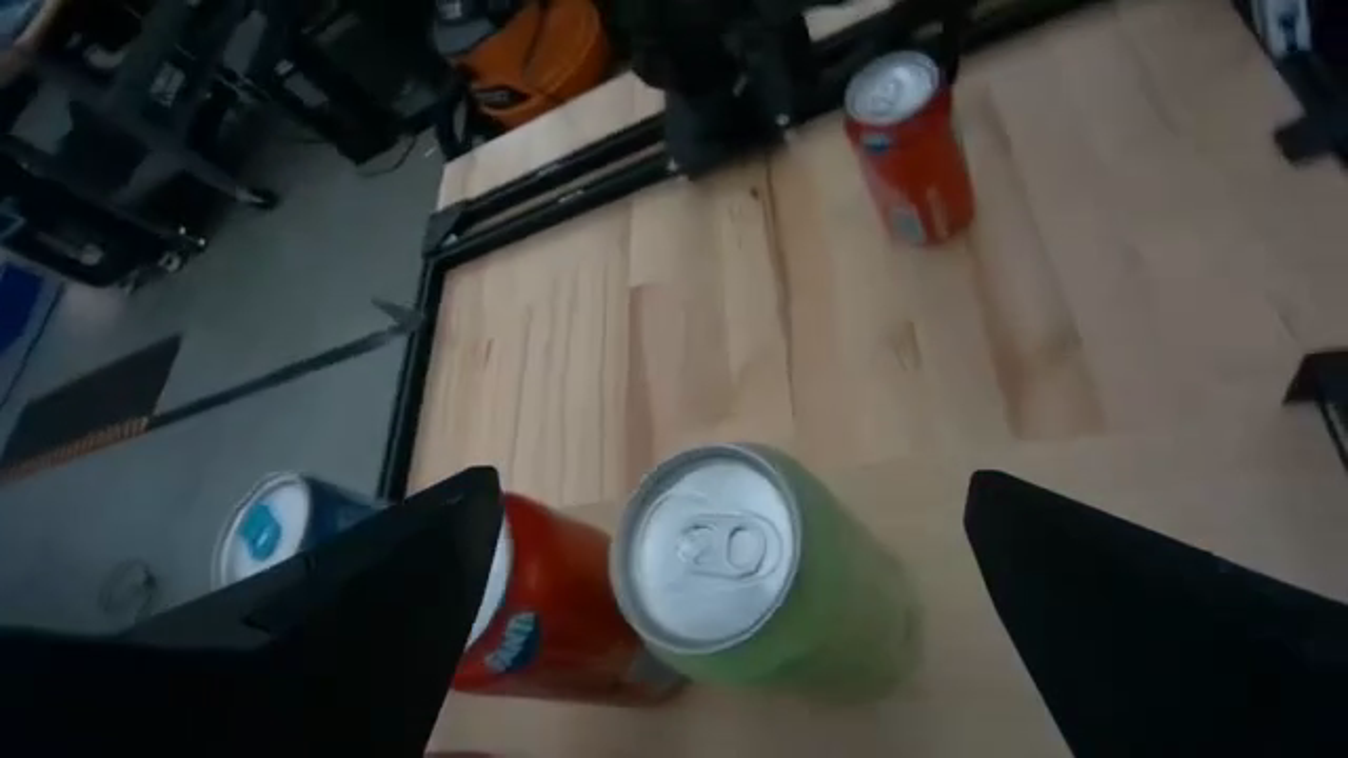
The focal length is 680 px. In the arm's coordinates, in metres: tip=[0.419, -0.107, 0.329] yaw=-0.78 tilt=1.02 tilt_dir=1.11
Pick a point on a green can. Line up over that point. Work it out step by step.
Green can: pixel (738, 573)
Spot straight below the gripper: (939, 693)
Gap right in the image: about -0.027 m
Gap up in the image: about 0.011 m
Image right, in the arm's axes = (cos(yaw), sin(yaw)) = (cos(-0.78), sin(-0.78)) = (0.711, -0.703)
Image up, in the arm's axes = (-sin(yaw), cos(yaw)) = (0.703, 0.711)
Move = gap right * image right + gap up * image up = -0.027 * (0.711, -0.703) + 0.011 * (0.703, 0.711) = (-0.011, 0.027) m
New position = tip + move = (0.419, -0.107) + (-0.011, 0.027) = (0.408, -0.080) m
Length of the move = sqrt((-0.011)^2 + 0.027^2) = 0.029 m
Lined up before the move (within 0.02 m)? 0.029 >= 0.02, so no
